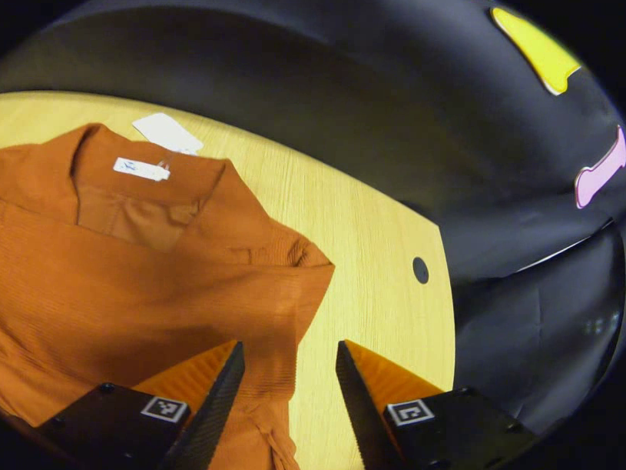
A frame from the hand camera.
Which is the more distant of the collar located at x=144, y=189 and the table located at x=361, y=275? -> the table
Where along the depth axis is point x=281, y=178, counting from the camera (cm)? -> about 28.6 centimetres
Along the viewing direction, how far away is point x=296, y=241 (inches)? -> about 10.2 inches
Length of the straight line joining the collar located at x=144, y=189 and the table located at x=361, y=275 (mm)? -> about 280 millimetres
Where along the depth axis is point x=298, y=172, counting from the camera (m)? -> about 0.308 metres
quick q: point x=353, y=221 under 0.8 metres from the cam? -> yep
